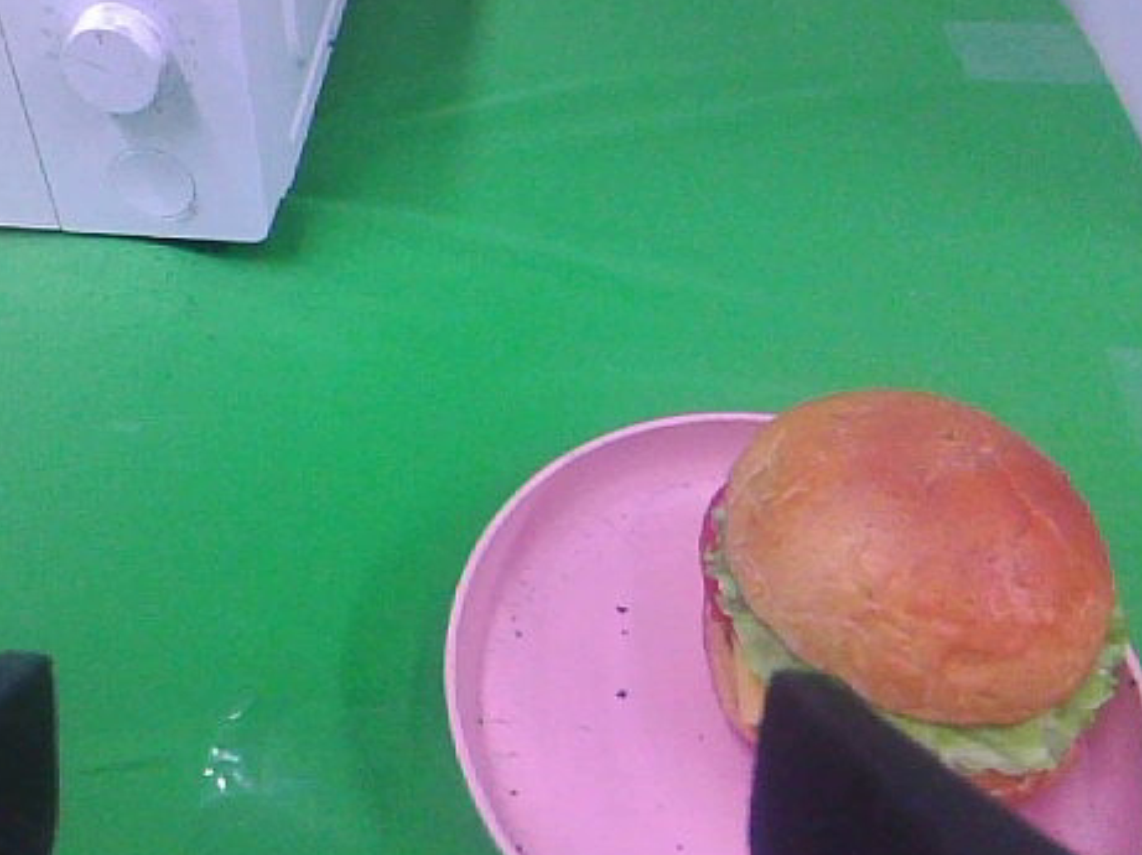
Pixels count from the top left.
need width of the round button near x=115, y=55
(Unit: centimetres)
3.5cm
